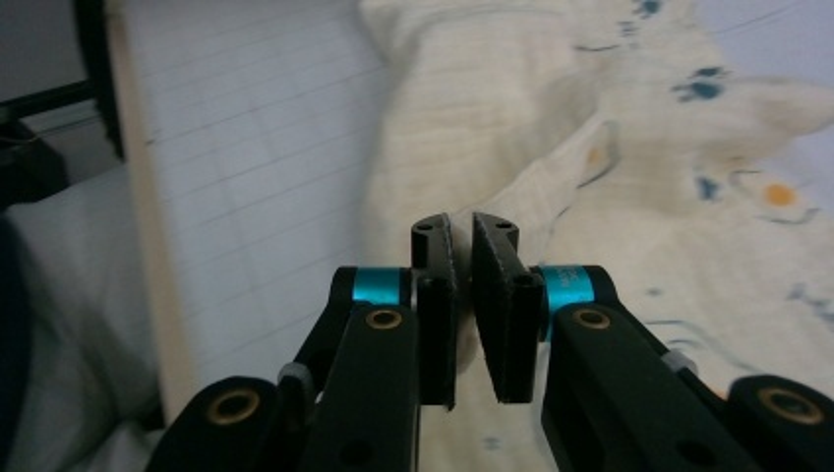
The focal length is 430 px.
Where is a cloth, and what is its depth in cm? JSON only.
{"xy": [559, 97], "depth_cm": 19.5}
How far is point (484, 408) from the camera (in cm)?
12.8
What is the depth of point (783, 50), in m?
0.22
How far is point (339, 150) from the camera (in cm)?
19.1
